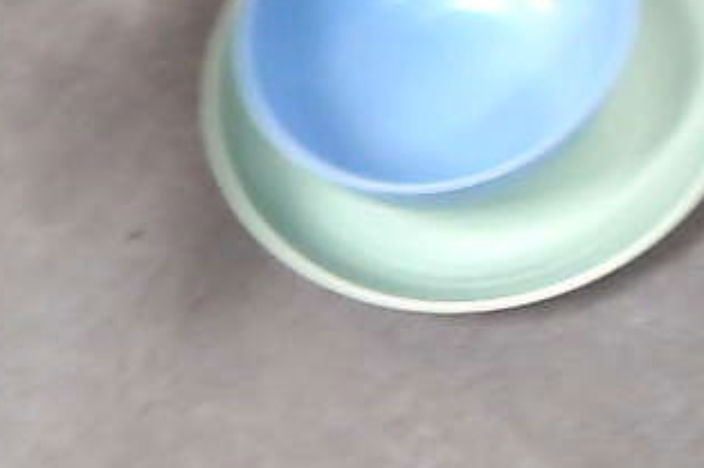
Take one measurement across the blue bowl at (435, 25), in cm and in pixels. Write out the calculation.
Actual span ≈ 13.8 cm
Opposite edges: (237, 23), (637, 23)
Apparent span = 637 − 237 = 400 px
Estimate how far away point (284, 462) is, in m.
0.368
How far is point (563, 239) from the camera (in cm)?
35.9
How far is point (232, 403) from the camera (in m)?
0.381
